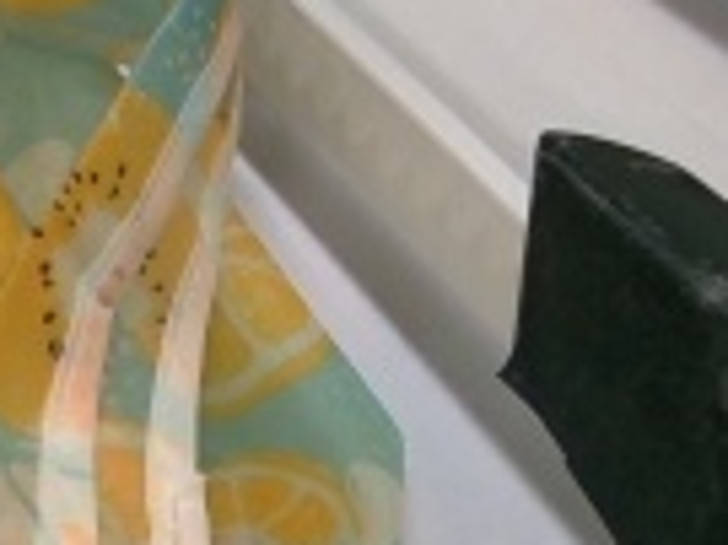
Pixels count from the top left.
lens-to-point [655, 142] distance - 0.21 m
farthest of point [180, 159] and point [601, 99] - point [601, 99]
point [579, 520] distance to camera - 0.18 m
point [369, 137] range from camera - 0.18 m
